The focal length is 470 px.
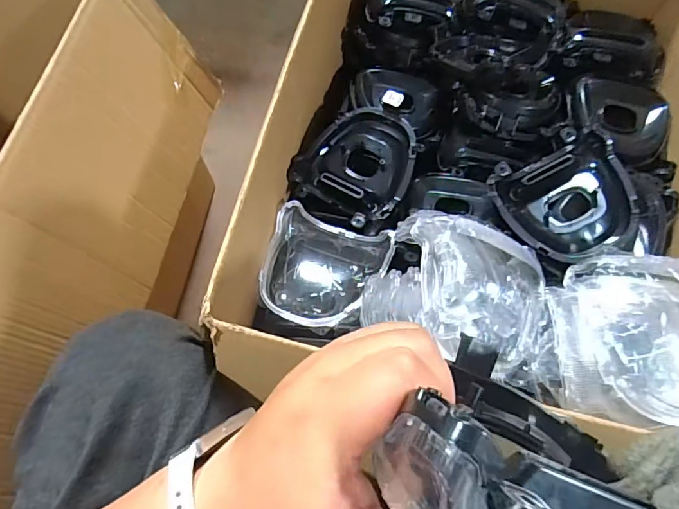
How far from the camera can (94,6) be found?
0.504m

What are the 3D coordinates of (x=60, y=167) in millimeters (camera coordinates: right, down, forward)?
(-275, -86, 467)

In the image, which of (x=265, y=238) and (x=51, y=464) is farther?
(x=265, y=238)

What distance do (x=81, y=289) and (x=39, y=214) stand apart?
0.296 ft

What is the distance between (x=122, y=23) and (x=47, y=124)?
165 millimetres

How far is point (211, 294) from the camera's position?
1.204 feet

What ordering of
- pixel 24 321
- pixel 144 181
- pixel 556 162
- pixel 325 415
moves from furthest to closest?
pixel 144 181 → pixel 556 162 → pixel 24 321 → pixel 325 415

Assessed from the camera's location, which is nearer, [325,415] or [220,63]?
[325,415]

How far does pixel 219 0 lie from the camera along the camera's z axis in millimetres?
1159

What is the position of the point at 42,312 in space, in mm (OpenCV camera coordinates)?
(-289, 57, 461)

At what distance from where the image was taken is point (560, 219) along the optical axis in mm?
507

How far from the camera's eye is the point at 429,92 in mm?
609

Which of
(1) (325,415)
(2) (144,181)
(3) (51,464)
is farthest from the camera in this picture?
(2) (144,181)

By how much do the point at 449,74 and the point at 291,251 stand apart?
0.306 meters

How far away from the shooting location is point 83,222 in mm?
495

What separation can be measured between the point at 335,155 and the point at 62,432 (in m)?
0.384

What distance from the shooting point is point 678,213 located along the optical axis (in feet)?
1.747

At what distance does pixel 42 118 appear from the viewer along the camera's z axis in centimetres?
44.9

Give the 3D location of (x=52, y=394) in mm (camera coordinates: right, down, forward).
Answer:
(-221, 108, 364)

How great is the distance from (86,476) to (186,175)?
1.326 feet

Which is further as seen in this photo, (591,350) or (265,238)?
(265,238)

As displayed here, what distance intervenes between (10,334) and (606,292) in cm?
53.3

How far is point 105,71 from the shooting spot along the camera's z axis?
0.513 meters
